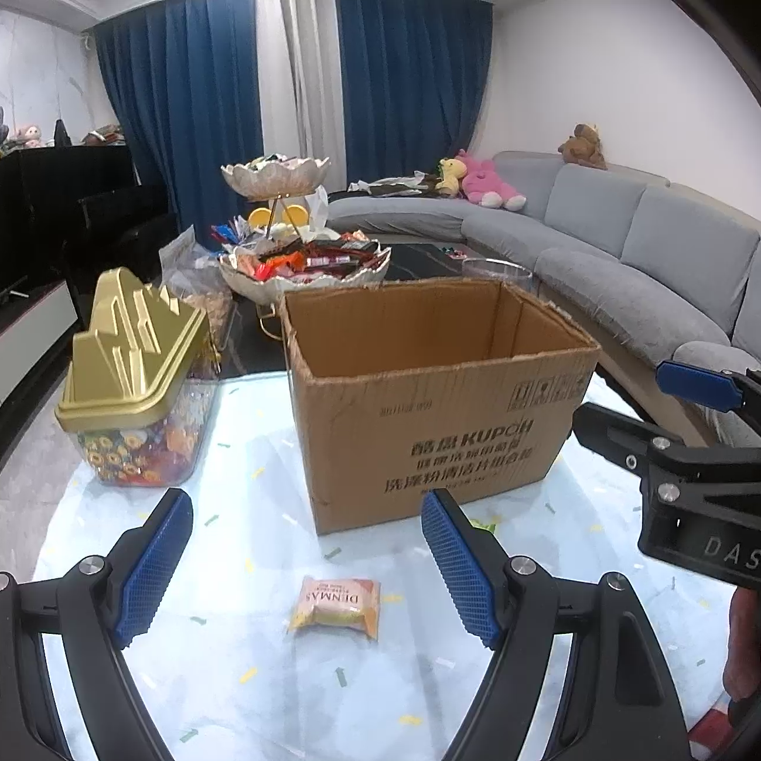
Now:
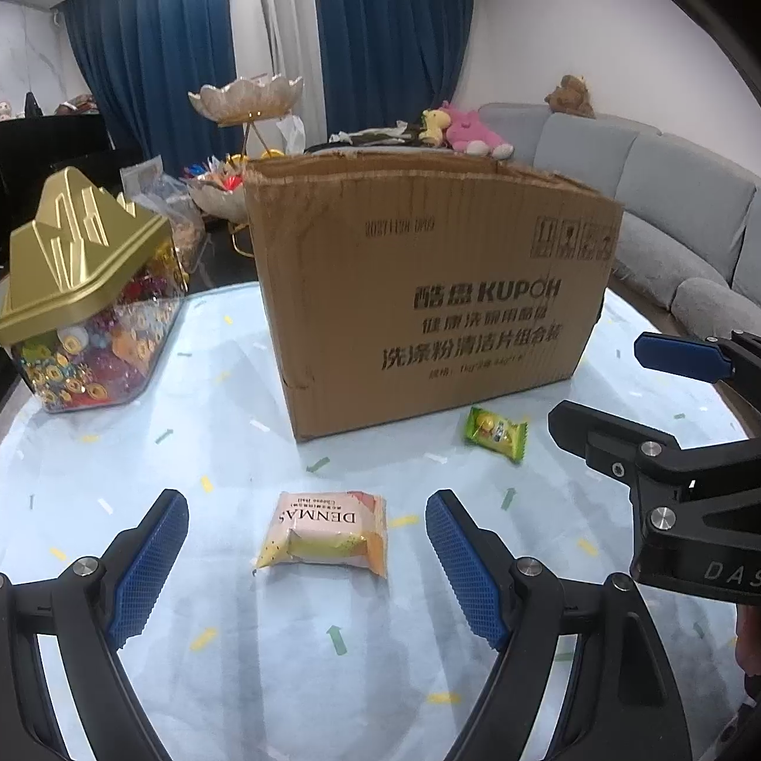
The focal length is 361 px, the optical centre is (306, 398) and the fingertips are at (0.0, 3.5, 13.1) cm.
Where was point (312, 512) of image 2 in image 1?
[329, 594]
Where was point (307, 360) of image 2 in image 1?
[330, 490]
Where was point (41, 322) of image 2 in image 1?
[106, 421]
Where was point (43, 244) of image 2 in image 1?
[104, 351]
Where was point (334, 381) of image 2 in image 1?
[348, 500]
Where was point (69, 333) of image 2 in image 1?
[131, 433]
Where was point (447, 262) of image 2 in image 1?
[439, 425]
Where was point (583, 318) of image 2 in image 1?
[553, 439]
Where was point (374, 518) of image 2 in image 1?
[371, 597]
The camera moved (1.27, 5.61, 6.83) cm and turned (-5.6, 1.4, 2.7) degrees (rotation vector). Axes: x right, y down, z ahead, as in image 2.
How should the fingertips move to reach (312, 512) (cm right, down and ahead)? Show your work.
Same point in image 1: (329, 594)
Lens distortion: too large to triangulate
Depth by eye: about 15.6 cm
Right of the camera: about 0.2 cm
Down from the camera: about 5.1 cm
From the fingertips = (right, down, depth) - fingertips = (0.2, 5.1, 15.6) - (0.0, 3.5, 13.1) = (0.2, 1.6, 2.5) cm
Between the fingers? no
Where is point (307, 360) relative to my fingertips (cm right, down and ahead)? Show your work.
Same point in image 1: (330, 490)
Lens distortion: small
With the camera's turn undone = (330, 490) rotated by (5.6, -1.4, -2.7) degrees = (324, 452)
Shift in y = 452 - 360 = 92 px
Pixels from centre = 452 - 398 = 54 px
Depth = (focal length * move down - pixels from centre * move ahead) / shift = (361 * 5.61 - 54 * 6.83) / 92 = (2025.21 - 368.82) / 92 = 1656.39 / 92 = 18.0 cm
Right of the camera = (x - centre x) * depth / focal length = (307 - 306) * 18.0 / 361 = 0.0 cm
Down from the camera = (y - centre y) * depth / focal length = (360 - 398) * 18.0 / 361 = -1.9 cm
From the fingertips = (right, down, depth) - fingertips = (0.0, -1.9, 18.0) - (0.0, 3.5, 13.1) = (0.0, -5.4, 4.9) cm
Between the fingers? no
